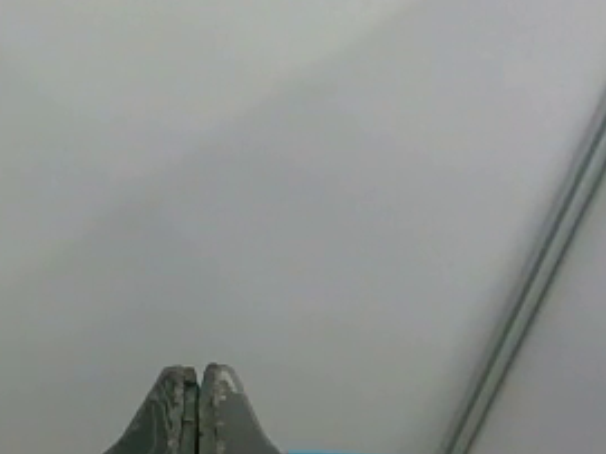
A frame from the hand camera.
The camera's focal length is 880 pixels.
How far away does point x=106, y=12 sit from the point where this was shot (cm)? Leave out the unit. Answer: 67.5
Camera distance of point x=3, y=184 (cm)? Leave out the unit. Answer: 69.4
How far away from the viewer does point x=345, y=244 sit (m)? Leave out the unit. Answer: 0.936
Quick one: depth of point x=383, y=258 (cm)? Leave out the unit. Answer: 97.6
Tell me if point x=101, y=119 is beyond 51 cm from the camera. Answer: Yes.
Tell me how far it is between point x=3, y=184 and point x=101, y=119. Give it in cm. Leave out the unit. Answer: 9.7
